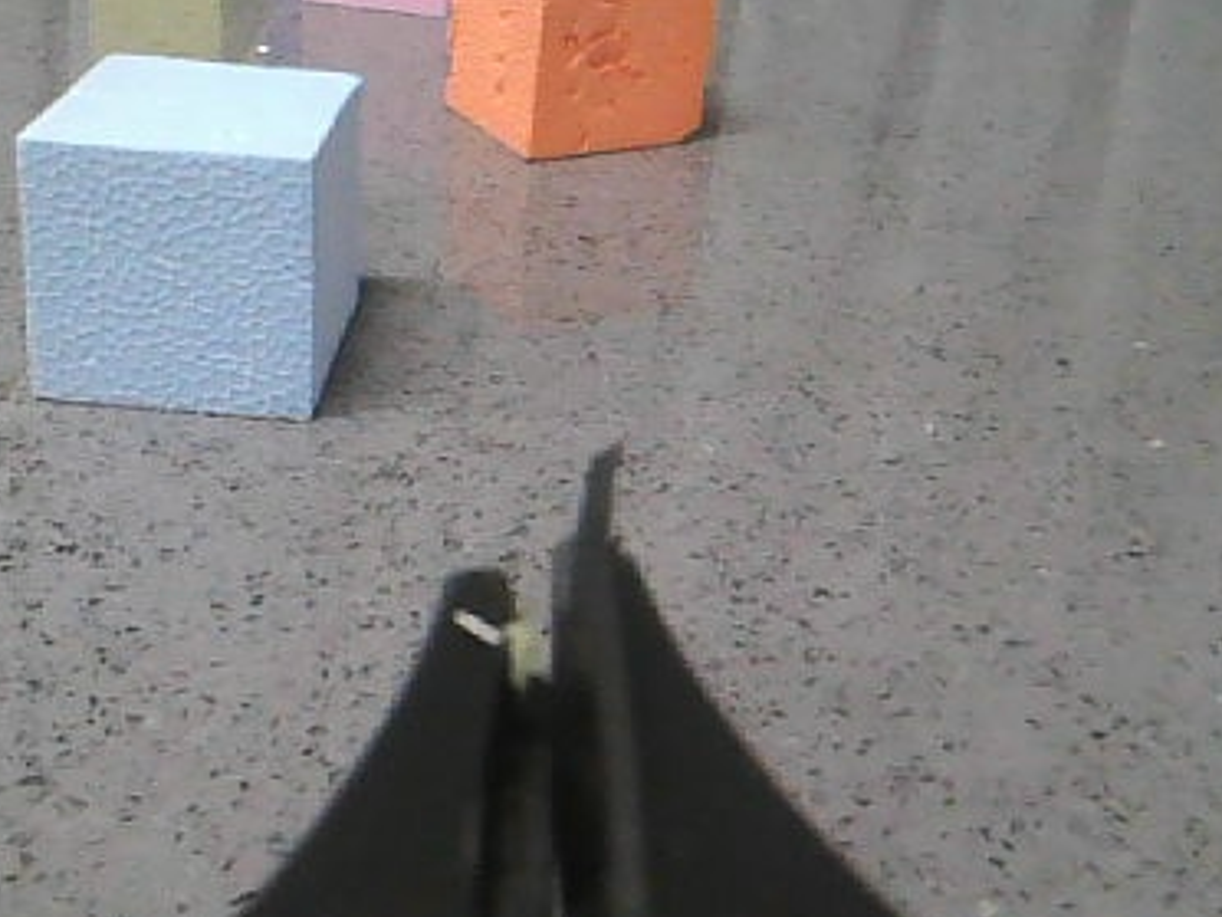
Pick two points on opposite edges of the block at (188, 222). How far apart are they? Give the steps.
True span ~ 8.0 cm
Edges: (188, 60), (188, 409)
Apparent span = 409 - 60 = 349 px
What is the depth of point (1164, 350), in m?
0.399
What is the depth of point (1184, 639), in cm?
28.8
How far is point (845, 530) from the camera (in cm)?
31.4
